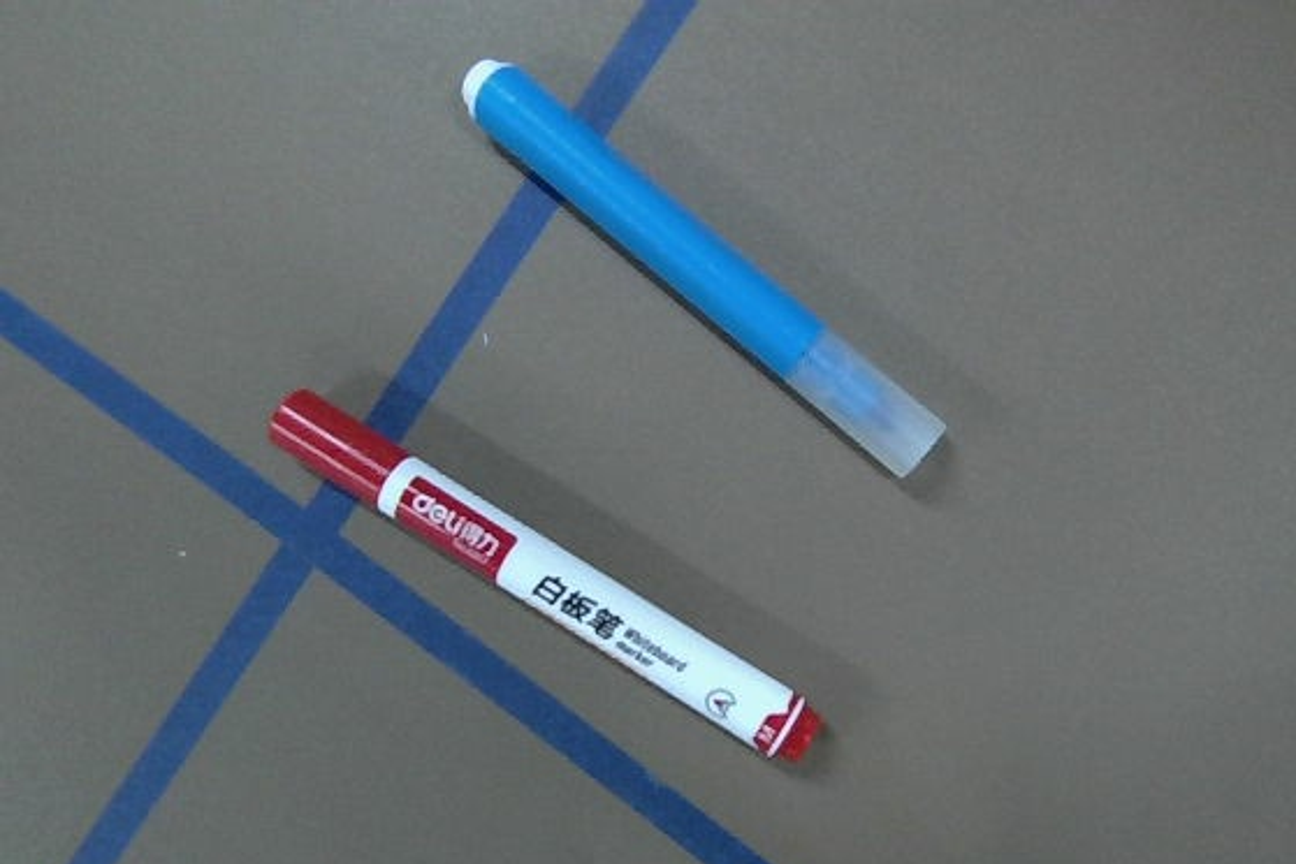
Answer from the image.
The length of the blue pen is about 13cm.
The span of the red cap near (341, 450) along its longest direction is 3cm.
